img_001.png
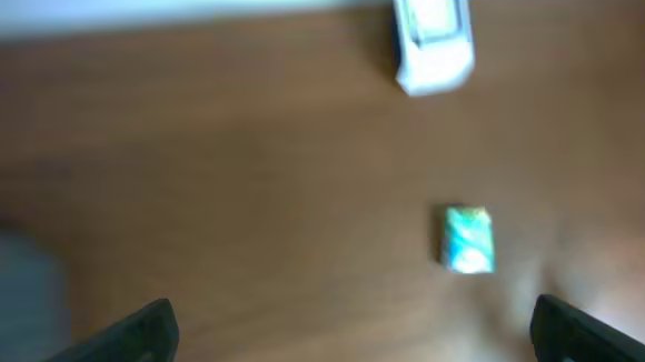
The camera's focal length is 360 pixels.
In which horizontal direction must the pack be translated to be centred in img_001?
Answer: left
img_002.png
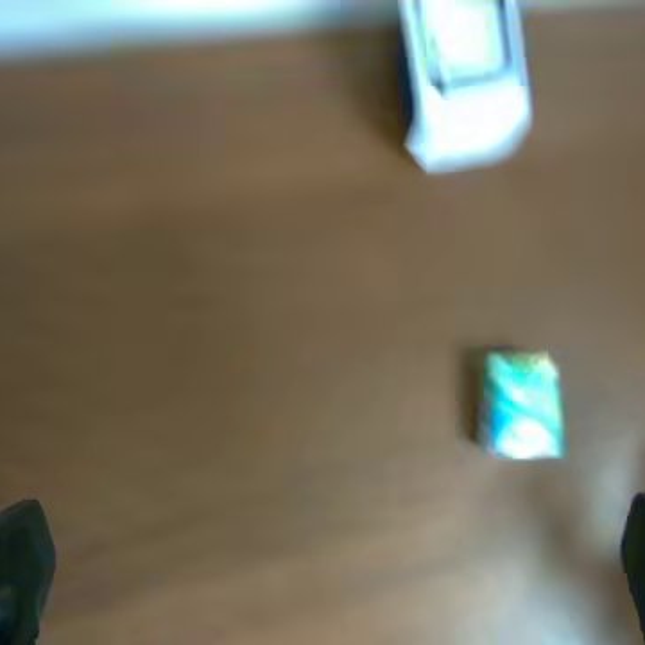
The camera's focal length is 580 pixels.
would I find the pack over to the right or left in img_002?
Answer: right
